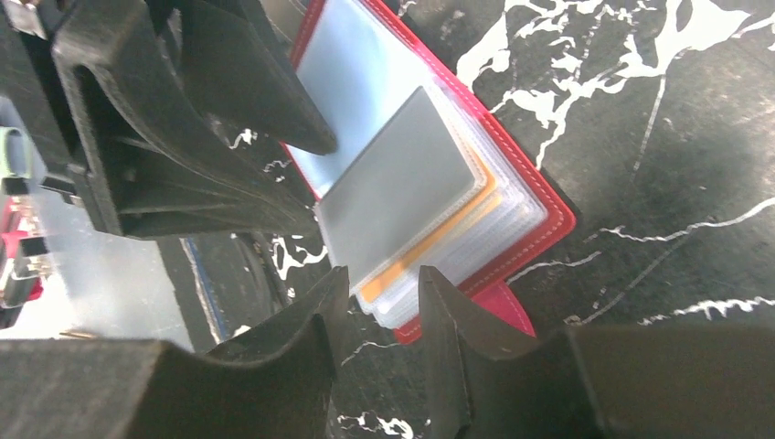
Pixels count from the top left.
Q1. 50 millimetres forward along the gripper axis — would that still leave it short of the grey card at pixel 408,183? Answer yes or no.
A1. no

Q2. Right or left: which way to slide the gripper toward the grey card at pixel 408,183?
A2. The side of the gripper that the grey card at pixel 408,183 is on is the right.

